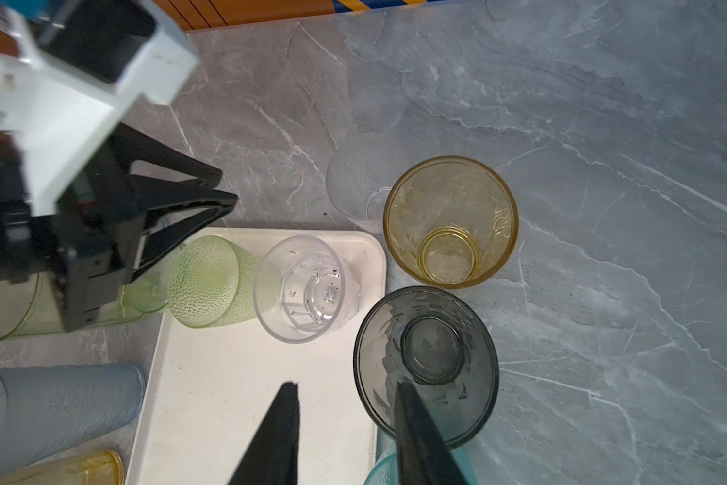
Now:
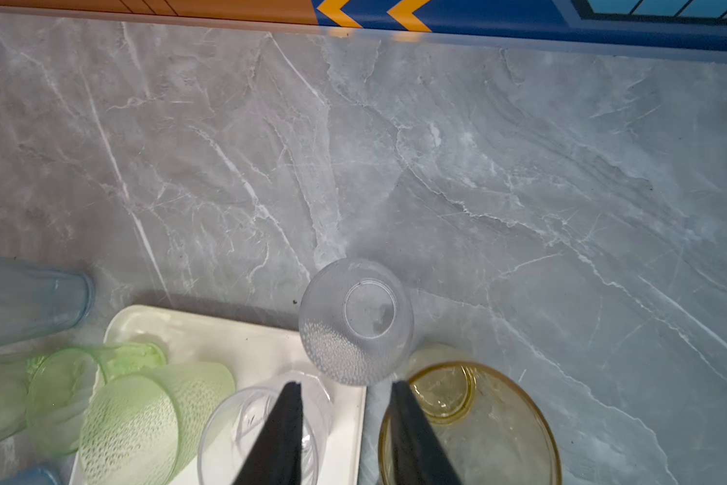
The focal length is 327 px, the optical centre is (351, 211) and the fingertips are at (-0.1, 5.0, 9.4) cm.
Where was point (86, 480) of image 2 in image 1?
[174, 314]
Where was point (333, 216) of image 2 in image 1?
[353, 145]
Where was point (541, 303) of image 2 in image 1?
[533, 186]
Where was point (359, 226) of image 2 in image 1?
[375, 149]
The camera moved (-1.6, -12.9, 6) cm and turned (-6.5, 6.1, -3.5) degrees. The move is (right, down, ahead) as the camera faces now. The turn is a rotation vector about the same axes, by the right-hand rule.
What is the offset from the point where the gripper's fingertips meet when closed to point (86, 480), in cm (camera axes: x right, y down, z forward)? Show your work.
Same point in image 1: (174, 314)
Lens distortion: small
With the camera's turn undone = (174, 314) rotated by (6.5, -6.1, 3.5) degrees = (127, 268)
Disparity in y = 268 - 480 = -212 px
Pixels from centre = 268 - 211 = 57 px
Depth = (focal length * move down - pixels from centre * move ahead) / disparity = (327 * (-12.9) - 57 * 6) / (-212) = (-4218.3 - 342) / (-212) = -4560.3 / (-212) = 21.5 cm
Right of the camera: about -17.4 cm
Down from the camera: about 16.6 cm
From the fingertips = (right, down, depth) - fingertips = (-17.4, 16.6, 21.5) - (-0.1, 5.0, 9.4) = (-17.3, 11.6, 12.1) cm
Would closing now pinch that exact spot? no
